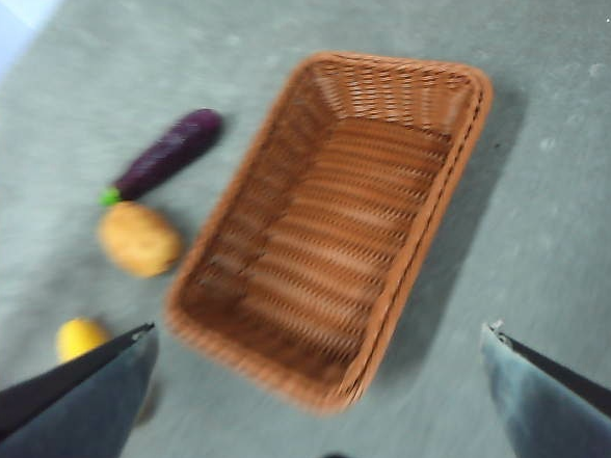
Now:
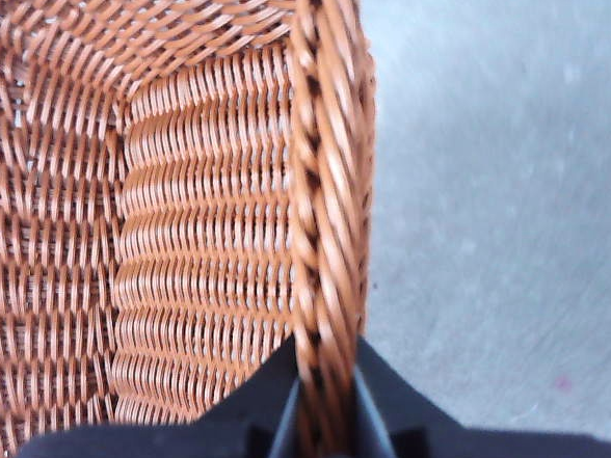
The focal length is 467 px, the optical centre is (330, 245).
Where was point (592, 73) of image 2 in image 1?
[569, 145]
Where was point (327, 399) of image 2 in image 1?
moved
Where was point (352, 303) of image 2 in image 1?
moved
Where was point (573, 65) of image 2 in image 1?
[547, 139]
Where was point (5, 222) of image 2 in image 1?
out of view
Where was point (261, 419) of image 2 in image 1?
on the gripper
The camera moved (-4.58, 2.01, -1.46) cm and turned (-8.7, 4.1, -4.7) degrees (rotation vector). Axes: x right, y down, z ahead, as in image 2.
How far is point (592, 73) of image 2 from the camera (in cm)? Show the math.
Same point in image 1: (569, 145)
Lens distortion: small
With the camera's turn undone = (569, 145) rotated by (8.7, -4.1, 4.7) degrees = (547, 92)
Shift in x = 547 - 592 = -45 px
Pixels from centre = 547 - 330 = 217 px
Depth = (focal length × move right - pixels from centre × move ahead) / shift = (467 × (-4.58) - 217 × (-1.46)) / (-45) = (-2138.86 - (-316.82)) / (-45) = -1822.04 / (-45) = 40.5 cm
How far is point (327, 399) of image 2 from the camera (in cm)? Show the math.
Same point in image 1: it moved, so can't triangulate
Depth by eye ≈ 9.4 cm
